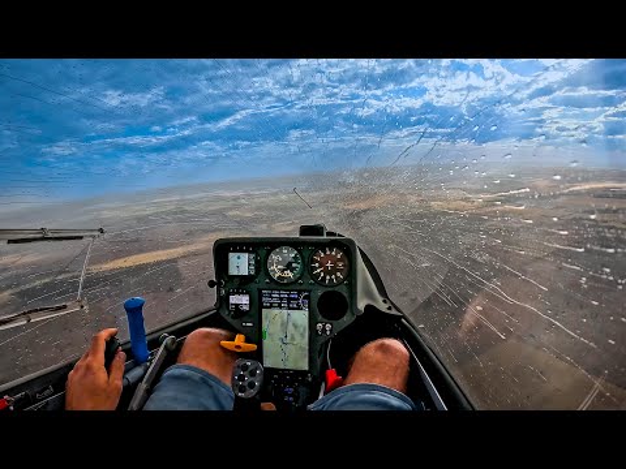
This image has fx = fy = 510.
Input: Quick check: how far is the flight computer screen @ <284, 328> from the instrument dial @ <329, 266> (centimeters)? Answer in JSON.
Output: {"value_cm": 15.6}
Input: So how far away from us is the blue lever @ <137, 328> in this picture (centimeters)? Answer in JSON.
Output: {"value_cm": 87.6}
Input: Say the depth of the instrument panel. [centimeters] Answer in JSON.
Output: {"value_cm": 105.6}
Input: So how far is the instrument panel @ <287, 296> from the blue lever @ <137, 328> (centimeters)? Answer in JSON.
Output: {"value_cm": 30.8}
Input: Compare the depth of the flight computer screen @ <284, 328> and pixel <102, 396>; which is closer to the camera? Answer in JSON.
Output: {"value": "pixel <102, 396>"}
Input: Give me the range from the camera to the instrument dial @ <329, 266>. [centimeters] Answer in JSON.
Output: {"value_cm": 104.5}
Input: Report the point-to-point distance between pixel <318, 255> and pixel <56, 403>. [centimeters] Answer in JSON.
Output: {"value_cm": 52.9}
